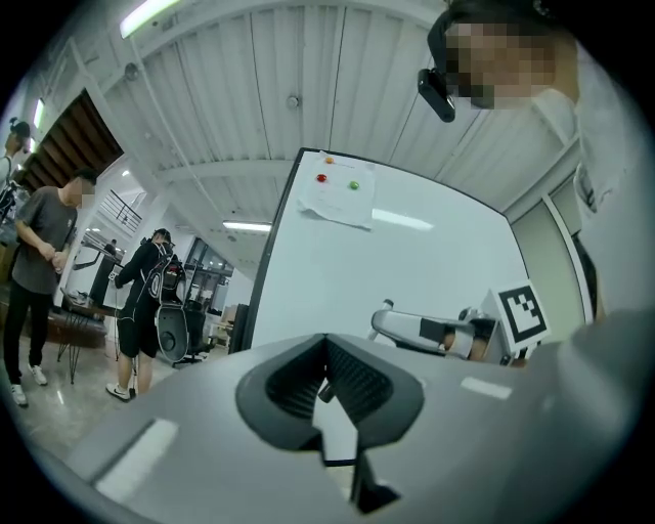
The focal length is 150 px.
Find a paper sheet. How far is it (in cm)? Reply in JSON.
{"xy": [338, 193], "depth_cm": 40.8}
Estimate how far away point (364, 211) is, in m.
0.394
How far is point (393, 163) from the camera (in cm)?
149.9
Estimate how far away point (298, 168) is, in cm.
43.8
